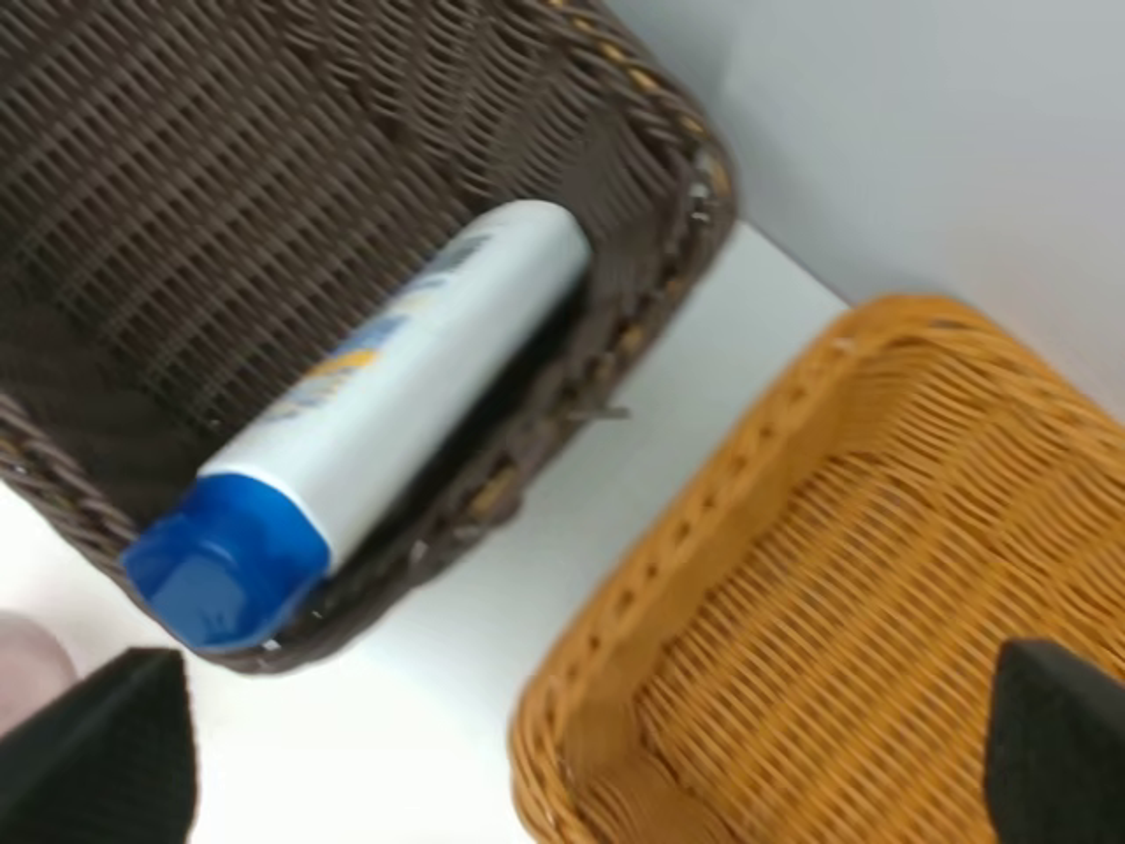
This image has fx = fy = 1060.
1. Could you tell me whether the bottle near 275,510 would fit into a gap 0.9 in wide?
No
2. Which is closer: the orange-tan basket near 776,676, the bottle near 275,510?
bottle
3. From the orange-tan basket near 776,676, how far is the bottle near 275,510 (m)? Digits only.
0.189
